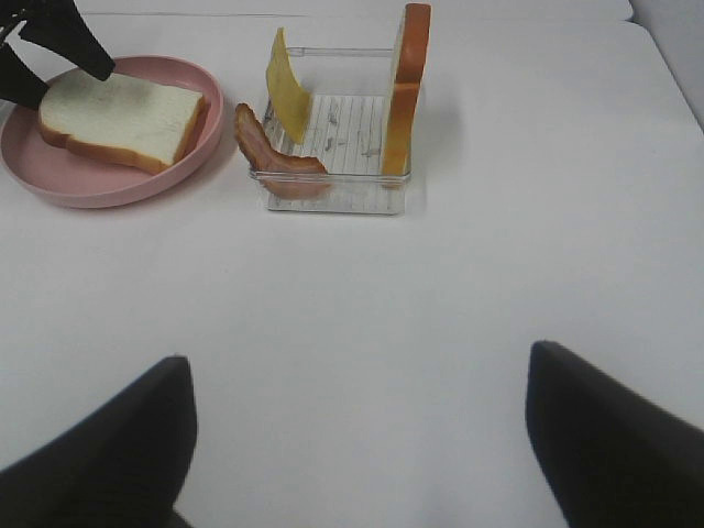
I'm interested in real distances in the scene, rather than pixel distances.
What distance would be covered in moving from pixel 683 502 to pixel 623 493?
1.6 centimetres

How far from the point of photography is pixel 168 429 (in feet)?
0.34

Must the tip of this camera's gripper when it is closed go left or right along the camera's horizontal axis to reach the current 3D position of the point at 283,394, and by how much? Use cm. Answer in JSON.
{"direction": "left", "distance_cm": 4.7}

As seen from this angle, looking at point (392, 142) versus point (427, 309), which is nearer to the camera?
point (427, 309)

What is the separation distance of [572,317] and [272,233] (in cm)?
24.5

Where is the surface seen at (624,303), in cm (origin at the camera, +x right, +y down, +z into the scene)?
(20.1, 4.4, 41.0)

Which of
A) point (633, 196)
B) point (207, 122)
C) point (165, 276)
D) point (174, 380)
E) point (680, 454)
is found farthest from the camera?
point (207, 122)

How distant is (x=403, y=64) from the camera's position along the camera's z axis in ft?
1.36

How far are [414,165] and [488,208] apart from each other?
0.08m

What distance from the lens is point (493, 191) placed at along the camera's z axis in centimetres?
48.8

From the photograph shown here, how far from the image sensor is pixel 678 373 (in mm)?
373

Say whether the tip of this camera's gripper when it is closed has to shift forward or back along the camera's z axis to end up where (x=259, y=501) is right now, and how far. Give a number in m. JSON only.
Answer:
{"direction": "forward", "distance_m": 0.210}

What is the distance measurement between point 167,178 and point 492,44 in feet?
1.31

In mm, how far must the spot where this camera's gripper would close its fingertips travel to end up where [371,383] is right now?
263

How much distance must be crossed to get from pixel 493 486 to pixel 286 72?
396mm

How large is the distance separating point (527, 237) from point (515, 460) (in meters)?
0.18

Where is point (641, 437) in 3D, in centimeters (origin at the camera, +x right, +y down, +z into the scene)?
(4.2, 2.8, 8.1)

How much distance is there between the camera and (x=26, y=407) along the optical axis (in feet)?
1.22

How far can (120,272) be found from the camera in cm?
44.5

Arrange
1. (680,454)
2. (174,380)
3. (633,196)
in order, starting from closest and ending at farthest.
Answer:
1. (680,454)
2. (174,380)
3. (633,196)

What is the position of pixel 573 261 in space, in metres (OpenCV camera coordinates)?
(0.175, 0.014, 0.437)

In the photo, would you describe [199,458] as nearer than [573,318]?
Yes

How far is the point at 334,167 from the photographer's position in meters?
0.52

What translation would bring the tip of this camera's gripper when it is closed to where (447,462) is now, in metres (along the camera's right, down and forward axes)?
(0.058, 0.103, 0.220)

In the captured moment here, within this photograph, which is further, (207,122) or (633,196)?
(207,122)

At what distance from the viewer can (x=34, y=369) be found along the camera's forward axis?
0.39 meters

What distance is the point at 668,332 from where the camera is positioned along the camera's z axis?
39.3cm
